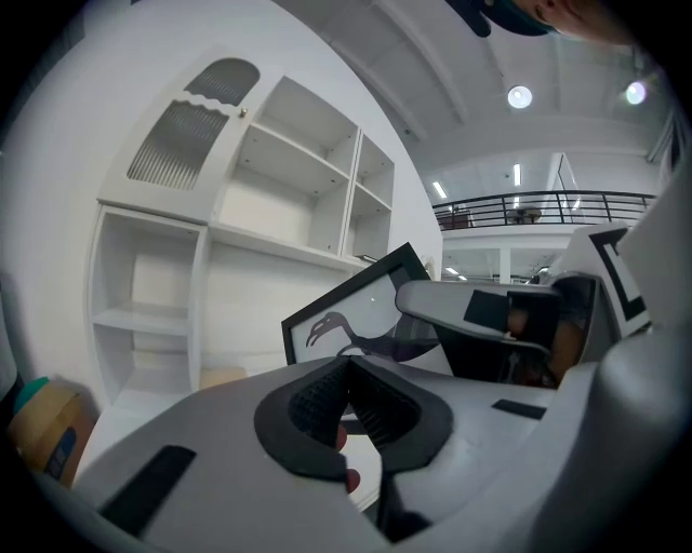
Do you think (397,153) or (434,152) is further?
(434,152)

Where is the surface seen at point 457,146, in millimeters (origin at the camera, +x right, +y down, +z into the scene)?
(3023, -3522, 3221)

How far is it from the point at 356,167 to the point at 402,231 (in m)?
0.88

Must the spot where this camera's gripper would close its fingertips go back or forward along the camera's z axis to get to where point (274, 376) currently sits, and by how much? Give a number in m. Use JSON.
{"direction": "back", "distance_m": 0.035}

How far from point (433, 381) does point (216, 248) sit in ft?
2.23

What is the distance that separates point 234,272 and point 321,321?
1.713ft

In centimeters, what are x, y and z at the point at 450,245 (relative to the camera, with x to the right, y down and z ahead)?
(232.7, -67.4, 327.6)

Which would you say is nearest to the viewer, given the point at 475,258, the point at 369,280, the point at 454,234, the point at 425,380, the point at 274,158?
the point at 425,380

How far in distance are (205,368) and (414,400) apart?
0.73 metres

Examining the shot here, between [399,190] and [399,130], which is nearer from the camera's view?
[399,190]

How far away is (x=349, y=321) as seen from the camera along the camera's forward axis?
0.567ft

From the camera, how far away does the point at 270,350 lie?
2.106ft

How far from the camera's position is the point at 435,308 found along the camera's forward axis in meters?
0.10

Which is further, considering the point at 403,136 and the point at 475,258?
the point at 475,258

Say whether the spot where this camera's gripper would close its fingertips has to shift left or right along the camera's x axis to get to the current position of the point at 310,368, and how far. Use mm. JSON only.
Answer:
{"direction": "left", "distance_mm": 29}

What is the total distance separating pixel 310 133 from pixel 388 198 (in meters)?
0.52

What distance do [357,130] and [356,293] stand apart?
32.09 inches

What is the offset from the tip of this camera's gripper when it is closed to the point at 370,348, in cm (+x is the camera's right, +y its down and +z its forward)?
(1.5, 1.6, 3.8)

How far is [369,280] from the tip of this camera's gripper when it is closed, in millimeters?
76

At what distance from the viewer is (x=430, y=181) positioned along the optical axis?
4.29 m

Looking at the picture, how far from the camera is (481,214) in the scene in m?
3.84

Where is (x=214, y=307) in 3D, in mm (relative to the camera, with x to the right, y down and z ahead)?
(-479, 115, 496)

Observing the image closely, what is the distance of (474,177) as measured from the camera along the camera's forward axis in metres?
3.64

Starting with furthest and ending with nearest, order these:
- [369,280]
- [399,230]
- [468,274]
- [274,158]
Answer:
[468,274], [399,230], [274,158], [369,280]

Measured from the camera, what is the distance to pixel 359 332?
0.529 ft

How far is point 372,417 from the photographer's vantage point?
0.08 meters

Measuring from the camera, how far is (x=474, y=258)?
14.760ft
